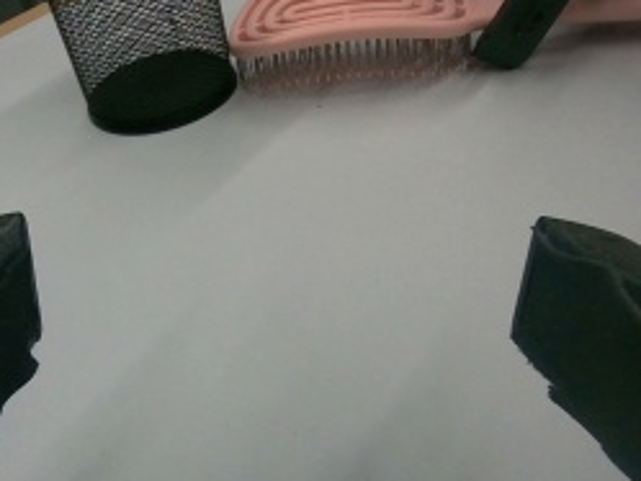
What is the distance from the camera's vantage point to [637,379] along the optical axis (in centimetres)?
7.5

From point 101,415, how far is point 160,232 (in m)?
0.082

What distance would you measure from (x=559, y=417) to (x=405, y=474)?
0.142ft

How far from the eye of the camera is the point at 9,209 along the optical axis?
238mm

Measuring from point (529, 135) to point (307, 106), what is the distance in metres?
0.101

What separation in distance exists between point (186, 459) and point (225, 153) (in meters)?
0.150

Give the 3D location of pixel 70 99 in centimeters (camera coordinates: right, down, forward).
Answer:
(-14.8, -8.4, 31.7)

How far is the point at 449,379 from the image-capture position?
161mm

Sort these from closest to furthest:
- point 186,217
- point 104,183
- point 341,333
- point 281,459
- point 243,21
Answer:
point 281,459
point 341,333
point 186,217
point 104,183
point 243,21

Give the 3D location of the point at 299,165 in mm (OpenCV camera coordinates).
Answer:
(-10, -32, 243)

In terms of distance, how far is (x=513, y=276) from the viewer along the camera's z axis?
18.9 centimetres

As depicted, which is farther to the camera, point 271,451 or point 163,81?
point 163,81

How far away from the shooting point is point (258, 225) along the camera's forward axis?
8.52 inches

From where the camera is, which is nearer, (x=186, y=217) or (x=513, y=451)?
(x=513, y=451)

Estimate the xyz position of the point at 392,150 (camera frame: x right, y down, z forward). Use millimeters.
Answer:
(29, -38, 246)

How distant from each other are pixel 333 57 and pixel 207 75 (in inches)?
3.02

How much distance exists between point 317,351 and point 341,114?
5.48 inches

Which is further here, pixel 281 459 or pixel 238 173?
pixel 238 173

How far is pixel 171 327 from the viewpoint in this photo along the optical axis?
18.0 cm

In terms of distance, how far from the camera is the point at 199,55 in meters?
0.270

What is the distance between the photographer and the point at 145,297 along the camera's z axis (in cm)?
19.1

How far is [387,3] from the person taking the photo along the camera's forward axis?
0.920 ft

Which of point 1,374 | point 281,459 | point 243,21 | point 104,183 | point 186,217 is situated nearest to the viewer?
point 1,374
